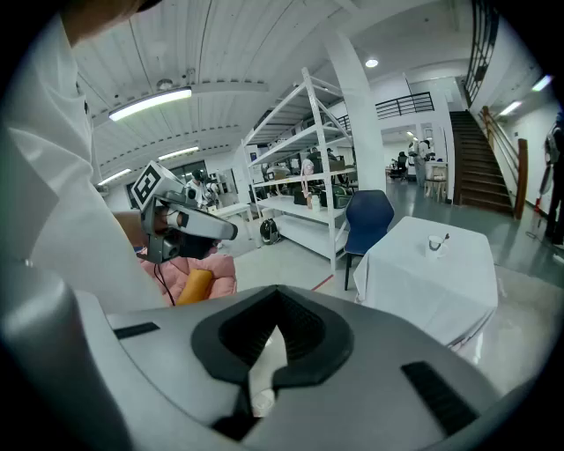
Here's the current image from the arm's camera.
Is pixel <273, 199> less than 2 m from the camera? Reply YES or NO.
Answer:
NO
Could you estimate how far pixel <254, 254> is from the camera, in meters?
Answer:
Looks like 2.175 m.
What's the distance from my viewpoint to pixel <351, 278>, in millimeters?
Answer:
It's about 1285 mm away.
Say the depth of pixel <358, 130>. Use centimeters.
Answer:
107.2 cm, roughly.
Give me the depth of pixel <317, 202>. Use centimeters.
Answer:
Close to 148.6 cm.
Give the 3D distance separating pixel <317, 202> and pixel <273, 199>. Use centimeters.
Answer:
Roughly 145.1 cm.
